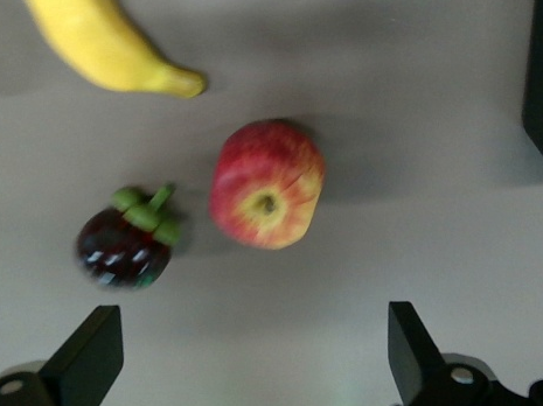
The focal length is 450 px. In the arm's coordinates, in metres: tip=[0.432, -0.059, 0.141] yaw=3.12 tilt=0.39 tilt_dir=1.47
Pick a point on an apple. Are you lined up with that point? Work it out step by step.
Apple: at (267, 179)
Going straight down, the gripper lands at: (272, 179)
Gap right in the picture ≈ -0.003 m
Gap up in the picture ≈ 0.000 m
Picture right, in the arm's axes = (cos(yaw), sin(yaw)) = (cos(3.12), sin(3.12)) = (-1.000, 0.022)
Picture up, in the arm's axes = (-sin(yaw), cos(yaw)) = (-0.022, -1.000)
Move = gap right * picture right + gap up * picture up = -0.003 * (-1.000, 0.022) + 0.000 * (-0.022, -1.000) = (0.003, 0.000) m
Goal = tip + move = (0.432, -0.059) + (0.003, 0.000) = (0.435, -0.059) m
Distance to move = sqrt(0.003^2 + 0.000^2) = 0.003 m
Lined up (within 0.02 m)? 0.003 < 0.02, so yes
